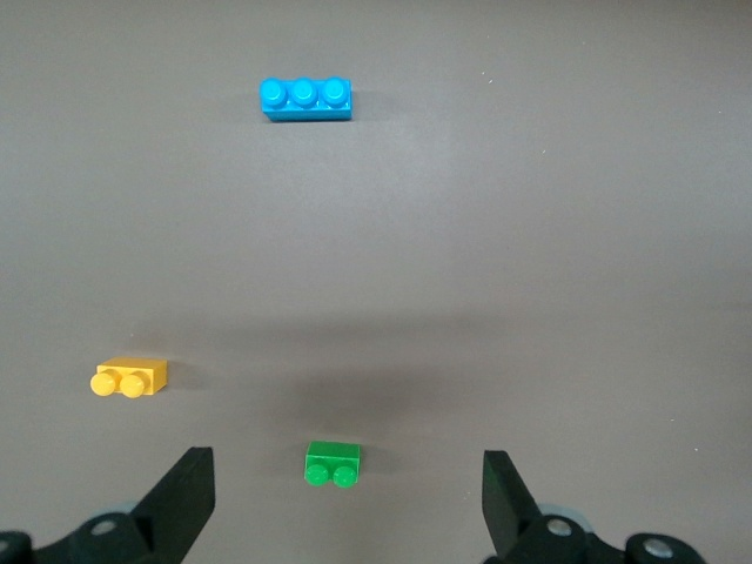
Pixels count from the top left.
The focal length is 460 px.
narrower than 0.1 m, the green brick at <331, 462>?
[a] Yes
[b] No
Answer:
a
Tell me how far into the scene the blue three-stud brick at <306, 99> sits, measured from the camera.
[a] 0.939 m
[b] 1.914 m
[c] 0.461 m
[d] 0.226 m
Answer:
c
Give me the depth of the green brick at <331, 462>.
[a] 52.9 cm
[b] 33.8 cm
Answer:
a
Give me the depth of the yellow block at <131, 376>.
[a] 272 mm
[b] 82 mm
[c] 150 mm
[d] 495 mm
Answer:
d
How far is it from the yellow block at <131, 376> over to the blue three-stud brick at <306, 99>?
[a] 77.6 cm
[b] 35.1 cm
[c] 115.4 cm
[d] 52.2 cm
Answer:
b
